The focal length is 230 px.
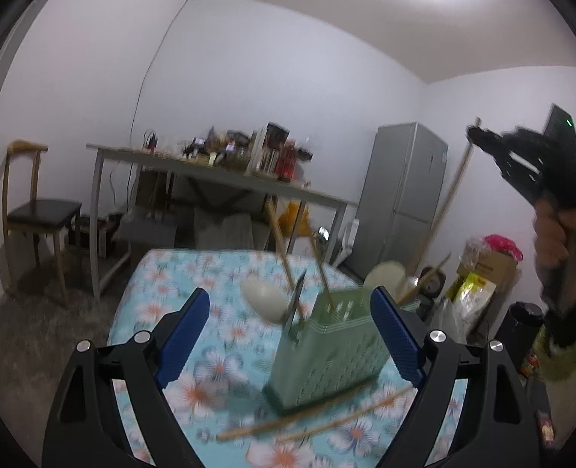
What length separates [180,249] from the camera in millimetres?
1085

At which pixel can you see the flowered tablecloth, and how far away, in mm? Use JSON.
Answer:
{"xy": [169, 276], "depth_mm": 422}

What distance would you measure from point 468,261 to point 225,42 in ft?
9.82

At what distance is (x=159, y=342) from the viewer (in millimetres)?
71

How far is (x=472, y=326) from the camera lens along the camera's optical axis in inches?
45.55

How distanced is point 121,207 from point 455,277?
3176mm

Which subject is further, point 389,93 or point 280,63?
point 389,93

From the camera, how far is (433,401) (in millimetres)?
43

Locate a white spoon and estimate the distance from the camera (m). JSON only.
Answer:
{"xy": [262, 300], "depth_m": 0.206}

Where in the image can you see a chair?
(34, 213)

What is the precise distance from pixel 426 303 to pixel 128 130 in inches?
120.70

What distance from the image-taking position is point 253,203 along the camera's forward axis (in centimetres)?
191.1

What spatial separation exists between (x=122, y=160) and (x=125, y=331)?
77.4 centimetres

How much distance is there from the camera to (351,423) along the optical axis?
19.8cm

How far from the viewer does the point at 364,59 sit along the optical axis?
2053 millimetres

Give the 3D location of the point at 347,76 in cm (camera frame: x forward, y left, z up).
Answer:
(206.4, -65.3, 174.9)

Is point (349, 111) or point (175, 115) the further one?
point (349, 111)

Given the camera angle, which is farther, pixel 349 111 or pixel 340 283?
pixel 349 111

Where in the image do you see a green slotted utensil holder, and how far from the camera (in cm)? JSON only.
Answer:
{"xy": [327, 359], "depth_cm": 19.5}

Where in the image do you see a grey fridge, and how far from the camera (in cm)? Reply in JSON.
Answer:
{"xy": [401, 194], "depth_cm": 188.6}

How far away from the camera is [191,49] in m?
1.60

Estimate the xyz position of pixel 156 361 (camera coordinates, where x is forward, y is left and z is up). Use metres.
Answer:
(0.065, 0.048, -0.047)
